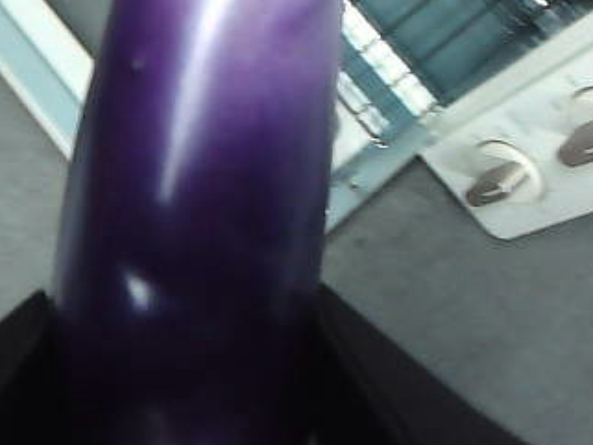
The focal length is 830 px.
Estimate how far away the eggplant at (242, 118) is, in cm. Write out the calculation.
Actual size ≈ 3.0 cm
Endpoints: (83, 107), (332, 125)
Size in the image = √((332 − 83)² + (125 − 107)²) = 250 px
Distance = focal length × actual size / size in the image = 830 × 3.0 / 250 = 10.0 cm
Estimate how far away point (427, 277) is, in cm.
46.4
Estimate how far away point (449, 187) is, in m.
0.451
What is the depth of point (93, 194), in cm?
9.6
